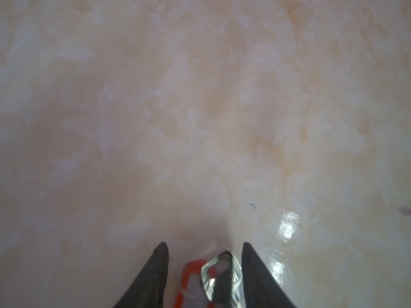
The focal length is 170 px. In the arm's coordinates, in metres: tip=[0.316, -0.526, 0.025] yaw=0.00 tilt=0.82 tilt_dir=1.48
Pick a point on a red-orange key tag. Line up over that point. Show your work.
Red-orange key tag: pixel (190, 269)
Going straight down, the gripper lands at: (199, 250)
Error right in the picture ~ -0.005 m
Error up in the picture ~ -0.009 m
Picture right, in the arm's axes = (cos(yaw), sin(yaw)) = (cos(0.00), sin(0.00)) = (1.000, 0.000)
Picture up, in the arm's axes = (-sin(yaw), cos(yaw)) = (0.000, 1.000)
Move = error right * picture right + error up * picture up = -0.005 * (1.000, 0.000) + (-0.009) * (0.000, 1.000) = (-0.005, -0.009) m
Goal = tip + move = (0.316, -0.526) + (-0.005, -0.009) = (0.311, -0.535) m
Length of the move = sqrt((-0.005)**2 + (-0.009)**2) = 0.010 m
Already lined up (within 0.02 m)? 0.010 < 0.02, so yes
